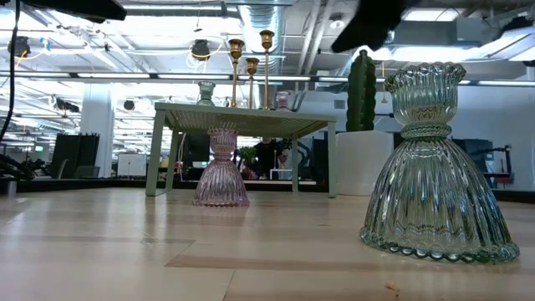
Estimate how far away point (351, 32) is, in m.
0.378
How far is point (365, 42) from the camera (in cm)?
39.7
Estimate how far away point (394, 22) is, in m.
0.396
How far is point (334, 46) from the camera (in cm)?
38.9
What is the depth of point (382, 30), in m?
0.372
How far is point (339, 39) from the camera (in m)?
0.385
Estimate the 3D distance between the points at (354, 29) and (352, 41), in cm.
1.5
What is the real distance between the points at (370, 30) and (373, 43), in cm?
11.1
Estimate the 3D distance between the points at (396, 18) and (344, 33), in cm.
7.9
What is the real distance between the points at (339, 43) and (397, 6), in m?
0.081
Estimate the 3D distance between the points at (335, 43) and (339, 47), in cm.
0.8
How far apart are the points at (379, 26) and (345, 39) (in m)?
0.046
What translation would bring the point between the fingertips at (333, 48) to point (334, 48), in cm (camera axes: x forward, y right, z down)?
-0.4, 0.1, 0.2
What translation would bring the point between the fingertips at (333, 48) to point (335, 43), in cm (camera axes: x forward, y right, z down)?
-0.6, 0.2, -0.5
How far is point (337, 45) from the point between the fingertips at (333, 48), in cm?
0.8
